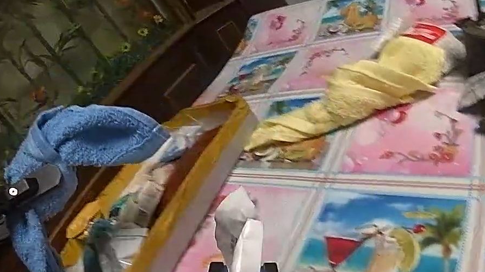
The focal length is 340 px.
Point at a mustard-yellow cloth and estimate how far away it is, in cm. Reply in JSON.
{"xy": [408, 66], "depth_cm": 28.7}
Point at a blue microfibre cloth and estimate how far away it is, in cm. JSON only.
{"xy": [67, 137], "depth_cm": 22.2}
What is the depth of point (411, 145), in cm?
27.4
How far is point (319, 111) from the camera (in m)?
0.33
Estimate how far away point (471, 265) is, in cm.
17.9
